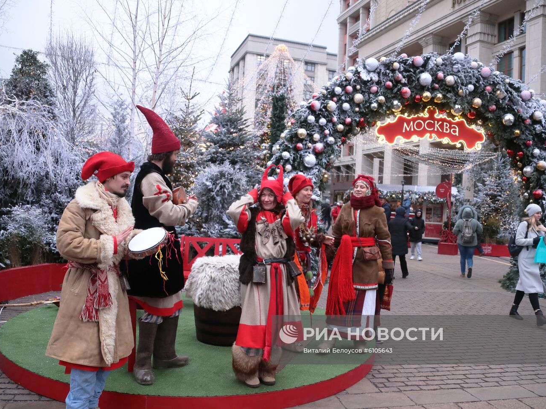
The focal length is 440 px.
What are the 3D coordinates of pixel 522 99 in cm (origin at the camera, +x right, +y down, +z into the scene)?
(531, -224, 943)

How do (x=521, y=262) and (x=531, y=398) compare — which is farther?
(x=521, y=262)

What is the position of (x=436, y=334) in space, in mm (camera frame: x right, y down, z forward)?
(2375, 1883, 6411)

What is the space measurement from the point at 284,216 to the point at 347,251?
139 centimetres

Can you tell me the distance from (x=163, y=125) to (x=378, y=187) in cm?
2597

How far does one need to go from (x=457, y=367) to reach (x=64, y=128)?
397 inches

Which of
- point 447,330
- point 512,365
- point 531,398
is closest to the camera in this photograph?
point 531,398

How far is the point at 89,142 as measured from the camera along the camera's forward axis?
628 inches

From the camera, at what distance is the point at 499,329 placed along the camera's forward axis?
22.0 feet

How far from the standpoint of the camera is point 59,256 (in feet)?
28.2

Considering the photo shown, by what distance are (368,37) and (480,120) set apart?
1248 inches

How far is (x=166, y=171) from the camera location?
12.8ft

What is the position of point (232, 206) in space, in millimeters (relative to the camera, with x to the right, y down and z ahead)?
(-346, 14, 3788)

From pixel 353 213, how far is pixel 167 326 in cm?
239

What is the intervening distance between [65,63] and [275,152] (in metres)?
14.6

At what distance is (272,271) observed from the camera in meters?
3.82

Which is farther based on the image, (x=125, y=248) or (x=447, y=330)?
(x=447, y=330)

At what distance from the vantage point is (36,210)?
8.76 metres

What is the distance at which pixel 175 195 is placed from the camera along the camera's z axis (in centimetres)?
373

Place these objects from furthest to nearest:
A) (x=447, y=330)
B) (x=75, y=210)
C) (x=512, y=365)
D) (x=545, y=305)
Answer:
1. (x=545, y=305)
2. (x=447, y=330)
3. (x=512, y=365)
4. (x=75, y=210)

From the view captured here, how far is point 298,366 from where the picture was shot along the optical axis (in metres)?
4.36

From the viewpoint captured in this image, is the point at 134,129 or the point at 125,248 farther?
the point at 134,129

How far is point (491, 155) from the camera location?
20.4 m
